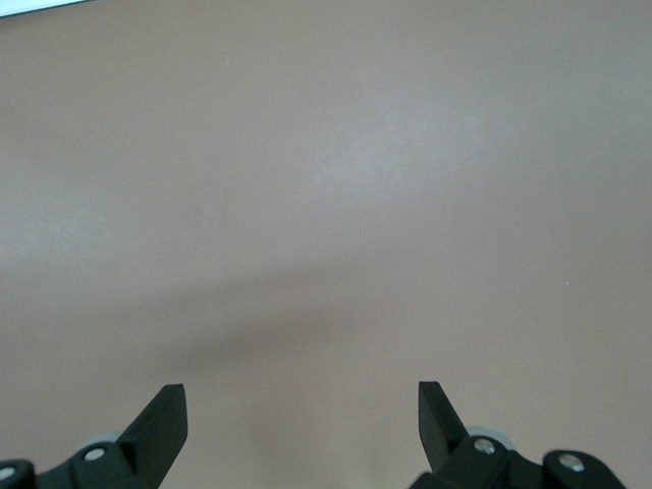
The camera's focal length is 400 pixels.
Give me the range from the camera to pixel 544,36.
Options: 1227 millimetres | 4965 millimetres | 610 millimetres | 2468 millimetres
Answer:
610 millimetres
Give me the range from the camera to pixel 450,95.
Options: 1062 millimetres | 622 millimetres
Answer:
622 millimetres
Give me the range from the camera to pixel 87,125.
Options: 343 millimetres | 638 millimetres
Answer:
638 millimetres
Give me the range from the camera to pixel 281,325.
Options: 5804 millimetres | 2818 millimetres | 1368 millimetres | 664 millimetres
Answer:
664 millimetres
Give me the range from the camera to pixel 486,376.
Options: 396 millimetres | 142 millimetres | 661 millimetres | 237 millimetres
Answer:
661 millimetres
